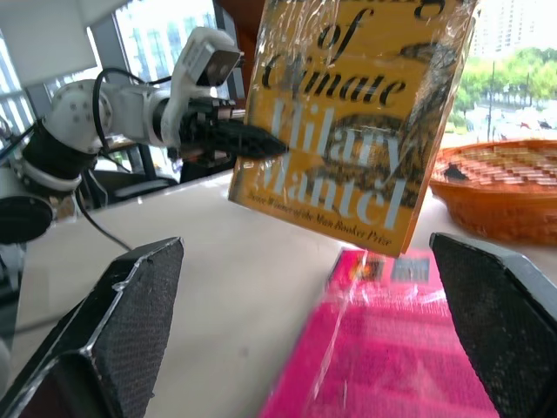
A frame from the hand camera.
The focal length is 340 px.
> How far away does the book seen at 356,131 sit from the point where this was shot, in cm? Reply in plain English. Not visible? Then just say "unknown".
About 23.6 cm from the camera.
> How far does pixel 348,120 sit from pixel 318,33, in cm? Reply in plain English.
Just about 6.6 cm.
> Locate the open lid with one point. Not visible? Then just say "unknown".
unknown
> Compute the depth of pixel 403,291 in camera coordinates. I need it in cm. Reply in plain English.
It's roughly 26.7 cm from the lens.
